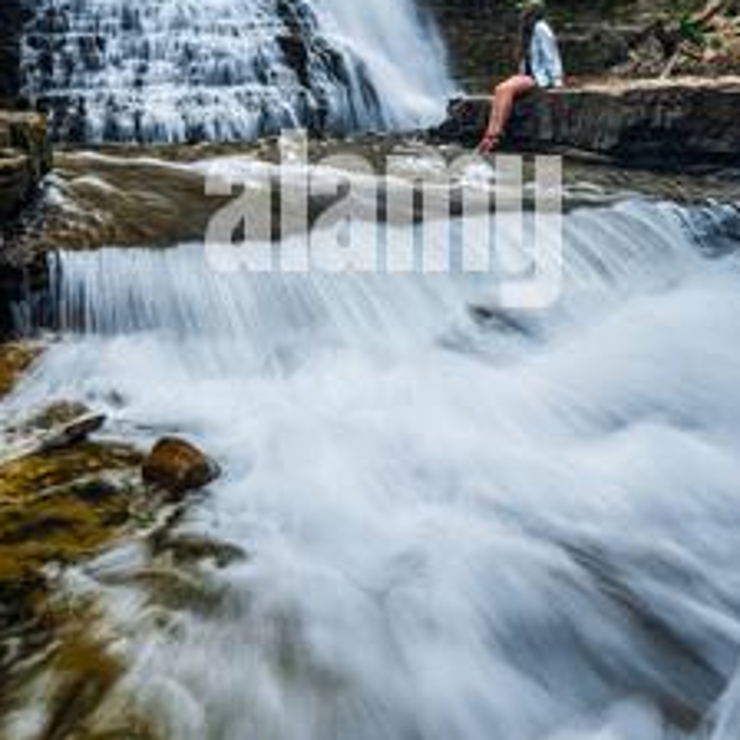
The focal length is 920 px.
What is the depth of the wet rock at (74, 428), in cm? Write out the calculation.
Edges: (36, 438), (106, 417)
Real size ~ 32.6 cm
Size in pixels = sqrt((106 - 36)**2 + (438 - 417)**2) = 73 px
Distance from the camera = focal length * real size / size in pixels = 920 * 32.6 / 73 = 410.8 cm
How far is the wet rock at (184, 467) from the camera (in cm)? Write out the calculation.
Edges: (150, 447), (207, 485)
Real size ~ 28.6 cm
Size in pixels = sqrt((207 - 150)**2 + (485 - 447)**2) = 69 px
Distance from the camera = focal length * real size / size in pixels = 920 * 28.6 / 69 = 381.3 cm
